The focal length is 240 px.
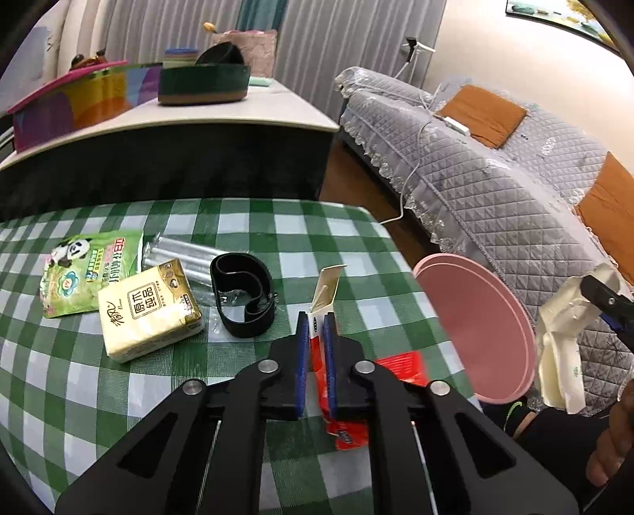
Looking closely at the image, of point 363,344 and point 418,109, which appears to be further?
point 418,109

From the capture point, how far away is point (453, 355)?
0.177 m

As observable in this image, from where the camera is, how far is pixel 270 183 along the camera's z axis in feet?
0.903

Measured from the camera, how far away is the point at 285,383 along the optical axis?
0.233 feet

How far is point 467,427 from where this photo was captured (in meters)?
0.046

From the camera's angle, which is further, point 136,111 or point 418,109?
point 418,109

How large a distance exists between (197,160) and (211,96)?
10.8cm

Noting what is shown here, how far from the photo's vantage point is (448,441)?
41mm

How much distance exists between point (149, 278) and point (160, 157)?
153 mm

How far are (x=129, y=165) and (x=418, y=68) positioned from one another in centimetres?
240.9

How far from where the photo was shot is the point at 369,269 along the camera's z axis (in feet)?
0.771

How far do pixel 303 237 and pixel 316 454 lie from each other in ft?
0.636

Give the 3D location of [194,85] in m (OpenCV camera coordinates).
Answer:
(-0.158, -0.222, 0.225)

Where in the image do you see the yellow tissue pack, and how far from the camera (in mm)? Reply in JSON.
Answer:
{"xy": [149, 313], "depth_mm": 124}

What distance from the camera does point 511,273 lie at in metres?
0.475

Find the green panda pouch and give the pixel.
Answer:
(89,269)

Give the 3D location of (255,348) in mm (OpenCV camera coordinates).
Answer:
(-42, 61, 154)

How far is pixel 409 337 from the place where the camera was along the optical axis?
0.606 ft
